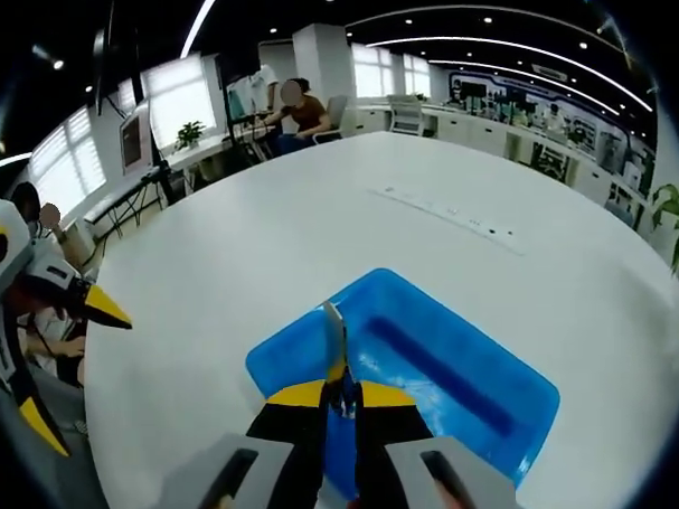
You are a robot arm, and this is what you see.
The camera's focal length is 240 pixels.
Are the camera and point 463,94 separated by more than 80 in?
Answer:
Yes
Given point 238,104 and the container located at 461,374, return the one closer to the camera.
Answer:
The container located at 461,374 is closest.
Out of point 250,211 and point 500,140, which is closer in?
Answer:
The closer one is point 250,211.
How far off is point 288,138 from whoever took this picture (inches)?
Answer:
Somewhere near 70.4 in.
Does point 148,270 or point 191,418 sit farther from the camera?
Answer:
Farther: point 148,270
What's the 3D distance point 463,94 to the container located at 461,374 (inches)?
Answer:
~189.0 in
